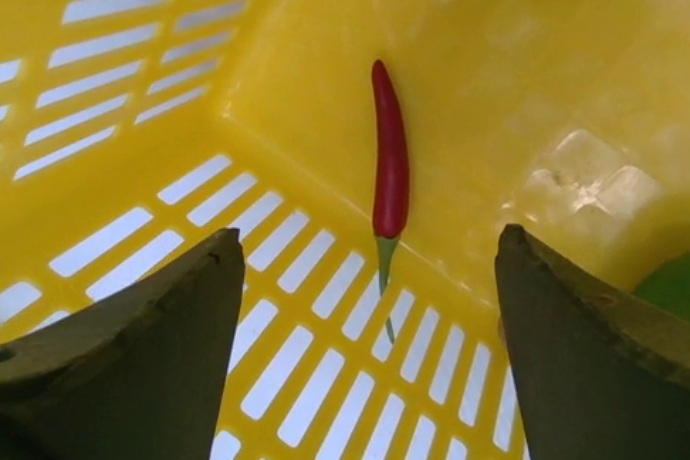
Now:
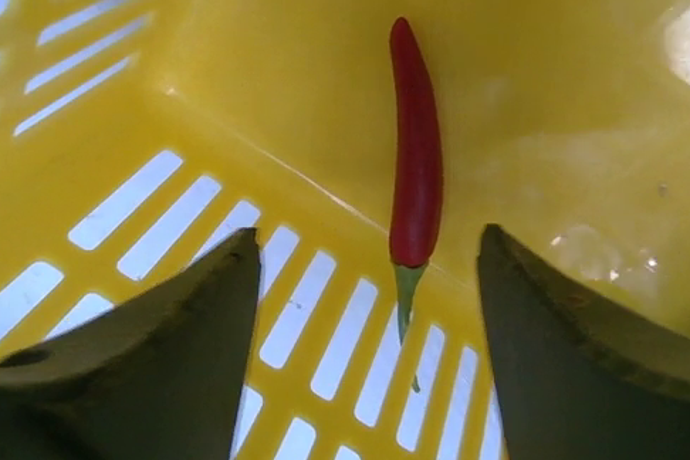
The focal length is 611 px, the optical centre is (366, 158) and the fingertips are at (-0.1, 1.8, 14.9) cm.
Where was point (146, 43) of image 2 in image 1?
[215, 79]
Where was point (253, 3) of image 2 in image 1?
[286, 52]
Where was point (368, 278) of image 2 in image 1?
[357, 252]
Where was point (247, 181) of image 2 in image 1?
[275, 177]
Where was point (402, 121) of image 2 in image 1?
[380, 133]
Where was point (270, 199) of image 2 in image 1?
[290, 190]
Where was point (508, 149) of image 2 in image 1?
[452, 153]
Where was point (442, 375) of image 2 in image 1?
[409, 322]
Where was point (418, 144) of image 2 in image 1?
[390, 149]
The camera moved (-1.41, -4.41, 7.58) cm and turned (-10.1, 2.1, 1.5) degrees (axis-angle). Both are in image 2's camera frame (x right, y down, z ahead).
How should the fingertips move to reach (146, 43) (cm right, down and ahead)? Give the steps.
Same point in image 1: (215, 79)
Lens distortion: small
Without the rotation = (215, 79) rotated by (10.1, -2.1, -1.5) degrees = (181, -31)
Shift in y = -31 - 43 = -74 px
Pixels from centre = -31 - 158 = -189 px
Depth = (focal length * move down - pixels from centre * move ahead) / shift = (611 * (-4.41) - (-189) * 7.58) / (-74) = (-2694.51 - (-1432.62)) / (-74) = -1261.89 / (-74) = 17.1 cm
Right of the camera = (x - centre x) * depth / focal length = (146 - 366) * 17.1 / 611 = -6.2 cm
Down from the camera = (y - centre y) * depth / focal length = (43 - 158) * 17.1 / 611 = -3.2 cm
From the fingertips = (right, down, depth) - fingertips = (-6.2, -3.2, 17.1) - (-0.1, 1.8, 14.9) = (-6.1, -5.0, 2.2) cm
Between the fingers? no
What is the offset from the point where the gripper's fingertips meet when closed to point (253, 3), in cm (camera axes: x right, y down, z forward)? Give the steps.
Same point in image 1: (286, 52)
Lens distortion: small
Without the rotation = (286, 52) rotated by (10.1, -2.1, -1.5) degrees = (254, -62)
Shift in y = -62 - 3 = -65 px
Pixels from centre = -62 - 158 = -220 px
Depth = (focal length * move down - pixels from centre * move ahead) / shift = (611 * (-4.41) - (-220) * 7.58) / (-65) = (-2694.51 - (-1667.6)) / (-65) = -1026.91 / (-65) = 15.8 cm
Right of the camera = (x - centre x) * depth / focal length = (253 - 366) * 15.8 / 611 = -2.9 cm
Down from the camera = (y - centre y) * depth / focal length = (3 - 158) * 15.8 / 611 = -4.0 cm
From the fingertips = (right, down, depth) - fingertips = (-2.9, -4.0, 15.8) - (-0.1, 1.8, 14.9) = (-2.8, -5.8, 0.9) cm
Between the fingers? no
